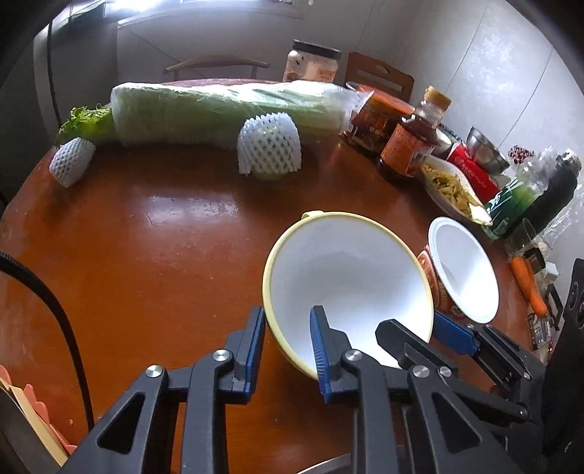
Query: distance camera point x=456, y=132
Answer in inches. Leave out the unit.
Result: 27.6
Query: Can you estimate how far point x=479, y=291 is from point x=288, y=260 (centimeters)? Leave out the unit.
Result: 20.1
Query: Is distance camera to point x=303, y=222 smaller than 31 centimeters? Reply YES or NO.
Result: YES
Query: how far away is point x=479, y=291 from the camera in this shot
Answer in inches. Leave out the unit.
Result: 6.6
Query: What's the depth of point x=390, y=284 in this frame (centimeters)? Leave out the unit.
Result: 15.7
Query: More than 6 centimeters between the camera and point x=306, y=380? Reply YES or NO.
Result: YES
